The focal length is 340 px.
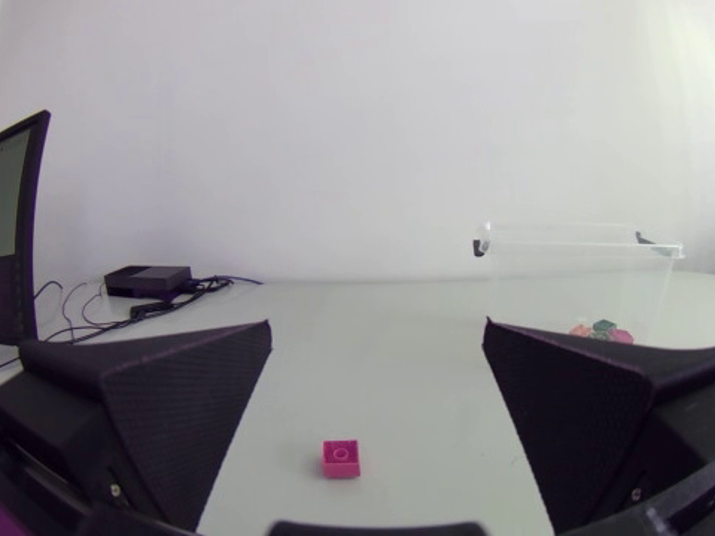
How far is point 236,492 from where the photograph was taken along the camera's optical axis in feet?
0.782

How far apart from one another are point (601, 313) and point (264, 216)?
2.415 ft

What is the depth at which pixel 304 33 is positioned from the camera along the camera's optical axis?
2.216 ft

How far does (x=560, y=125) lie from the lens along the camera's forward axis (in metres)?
0.673

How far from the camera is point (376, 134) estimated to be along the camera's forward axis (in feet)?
2.402

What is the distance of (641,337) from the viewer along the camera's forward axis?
329mm

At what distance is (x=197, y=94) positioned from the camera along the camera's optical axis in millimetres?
739

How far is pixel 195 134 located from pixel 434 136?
61.1cm

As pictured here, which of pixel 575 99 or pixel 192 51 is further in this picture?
pixel 192 51

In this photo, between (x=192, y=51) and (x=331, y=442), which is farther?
(x=192, y=51)

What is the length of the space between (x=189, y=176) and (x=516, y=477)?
921 millimetres

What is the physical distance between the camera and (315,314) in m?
0.642

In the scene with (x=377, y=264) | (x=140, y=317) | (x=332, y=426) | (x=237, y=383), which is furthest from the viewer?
(x=377, y=264)

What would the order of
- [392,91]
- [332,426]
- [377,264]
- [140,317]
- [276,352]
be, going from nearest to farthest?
1. [332,426]
2. [276,352]
3. [140,317]
4. [392,91]
5. [377,264]

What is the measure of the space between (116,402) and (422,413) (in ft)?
1.155

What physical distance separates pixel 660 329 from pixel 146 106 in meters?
1.331

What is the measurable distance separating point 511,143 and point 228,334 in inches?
31.47

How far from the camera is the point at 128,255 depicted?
886mm

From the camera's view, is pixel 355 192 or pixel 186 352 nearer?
pixel 186 352

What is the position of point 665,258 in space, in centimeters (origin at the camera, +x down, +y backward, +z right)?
(-0.3, -28.1, 36.9)

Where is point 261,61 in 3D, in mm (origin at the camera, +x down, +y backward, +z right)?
(-507, -704, -248)

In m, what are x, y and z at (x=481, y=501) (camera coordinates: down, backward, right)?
(0.197, -0.219, 0.099)

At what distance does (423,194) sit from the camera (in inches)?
29.82
